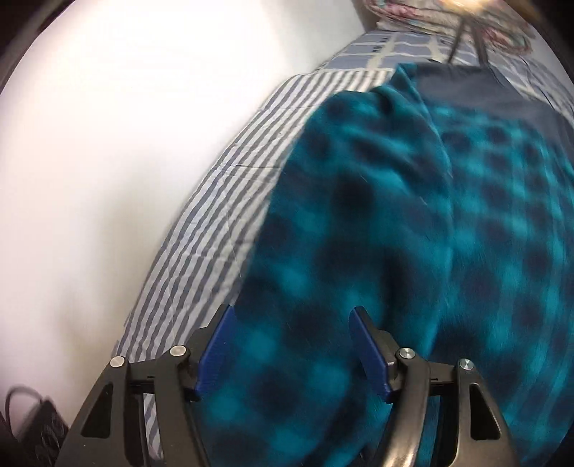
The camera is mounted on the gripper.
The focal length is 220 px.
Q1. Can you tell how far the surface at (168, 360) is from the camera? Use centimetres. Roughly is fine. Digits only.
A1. 6

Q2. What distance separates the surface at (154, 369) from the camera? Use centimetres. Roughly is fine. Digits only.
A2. 6

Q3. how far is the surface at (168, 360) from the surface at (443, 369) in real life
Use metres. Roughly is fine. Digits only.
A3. 0.10

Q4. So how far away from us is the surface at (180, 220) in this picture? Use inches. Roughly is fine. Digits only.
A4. 12

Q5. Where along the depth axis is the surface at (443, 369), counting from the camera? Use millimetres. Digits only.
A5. 60

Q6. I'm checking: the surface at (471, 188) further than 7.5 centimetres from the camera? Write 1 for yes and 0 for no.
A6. 1

